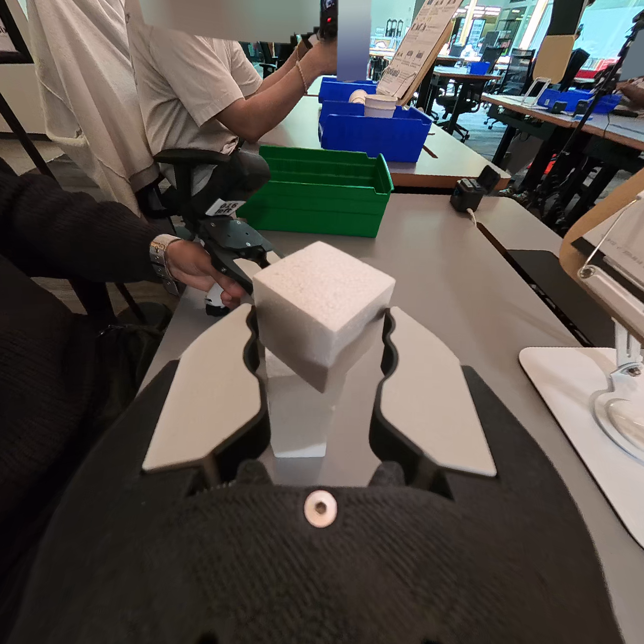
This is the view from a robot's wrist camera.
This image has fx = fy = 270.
How far from the camera would you say the point at column 411, row 12 is?
1: 233.8 cm
2: 459.6 cm
2
Give the depth of the point at column 533, row 312 relative to the camera.
1: 71.8 cm
2: 25.3 cm
3: 121.0 cm
4: 42.7 cm
4
Any idea how far the point at column 516, row 140 is from the point at column 176, row 276?
1: 352.0 cm
2: 625.7 cm
1
